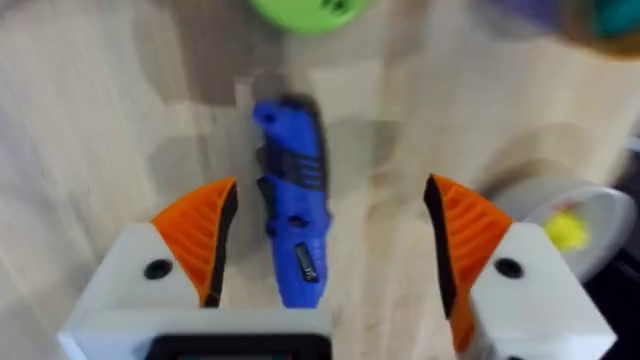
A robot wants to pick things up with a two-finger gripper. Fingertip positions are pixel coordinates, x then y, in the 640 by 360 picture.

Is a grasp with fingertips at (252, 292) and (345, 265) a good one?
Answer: No

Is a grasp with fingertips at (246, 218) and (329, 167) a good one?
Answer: Yes

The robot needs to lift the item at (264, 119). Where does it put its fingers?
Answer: [[247, 208], [335, 189]]

